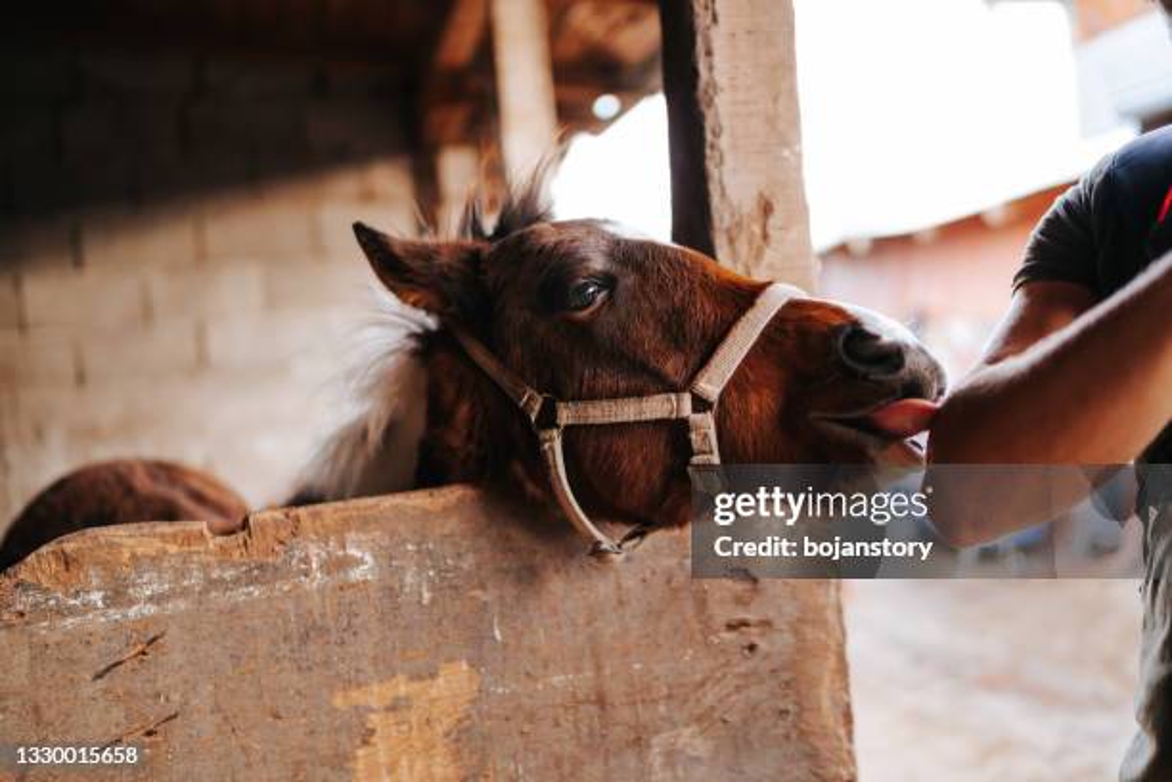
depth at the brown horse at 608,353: 1004 millimetres
